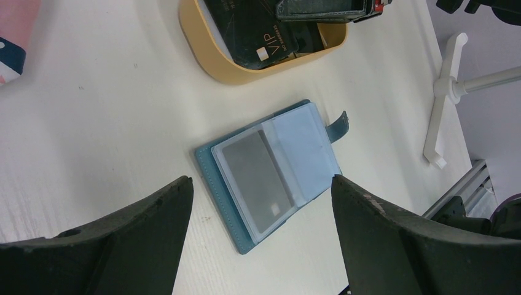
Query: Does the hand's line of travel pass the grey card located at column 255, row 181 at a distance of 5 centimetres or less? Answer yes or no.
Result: No.
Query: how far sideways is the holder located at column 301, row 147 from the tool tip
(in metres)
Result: Right: 0.042 metres.
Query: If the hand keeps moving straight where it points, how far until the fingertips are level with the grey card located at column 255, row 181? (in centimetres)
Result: 5.2 centimetres.
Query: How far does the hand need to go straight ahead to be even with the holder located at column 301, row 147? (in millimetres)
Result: 101 millimetres.
